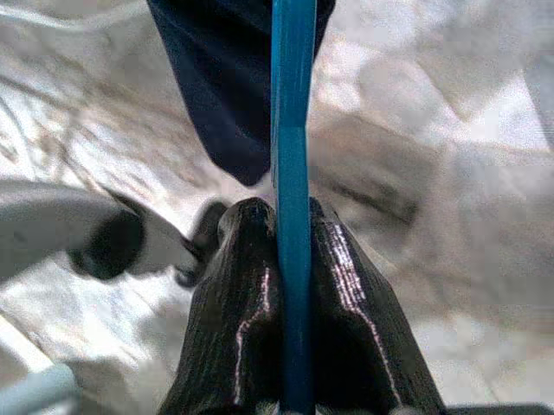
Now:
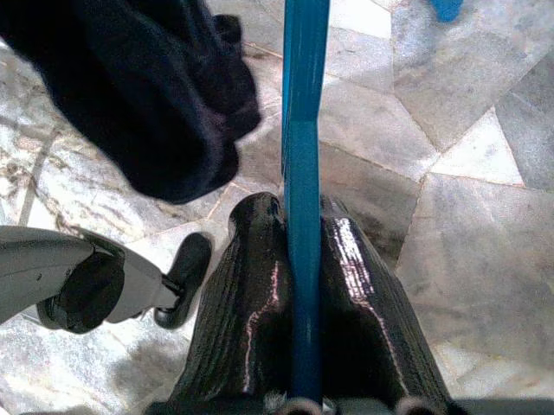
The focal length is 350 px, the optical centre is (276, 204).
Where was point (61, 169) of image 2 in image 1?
[90, 140]
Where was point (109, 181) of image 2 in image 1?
[134, 152]
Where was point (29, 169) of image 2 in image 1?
[61, 140]
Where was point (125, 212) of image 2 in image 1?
[148, 180]
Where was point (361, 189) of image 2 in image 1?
[379, 159]
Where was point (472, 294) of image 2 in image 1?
[488, 263]
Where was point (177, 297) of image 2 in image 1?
[196, 261]
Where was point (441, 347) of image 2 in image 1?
[454, 313]
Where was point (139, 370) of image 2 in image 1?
[162, 327]
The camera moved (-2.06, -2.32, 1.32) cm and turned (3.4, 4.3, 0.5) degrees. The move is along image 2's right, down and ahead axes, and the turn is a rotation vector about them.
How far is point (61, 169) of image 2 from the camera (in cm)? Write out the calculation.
In image 1: (90, 140)
Lens distortion: small
Without the rotation = (90, 140) rotated by (-3.4, -4.3, -0.5) degrees = (56, 161)
Shift in y = 161 - 169 = -8 px, too small to triangulate
Depth ≈ 78.6 cm
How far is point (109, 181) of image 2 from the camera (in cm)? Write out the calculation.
In image 1: (134, 152)
Lens distortion: small
Without the rotation = (134, 152) rotated by (-3.4, -4.3, -0.5) degrees = (103, 173)
Shift in y = 173 - 181 = -8 px, too small to triangulate
Depth ≈ 76.1 cm
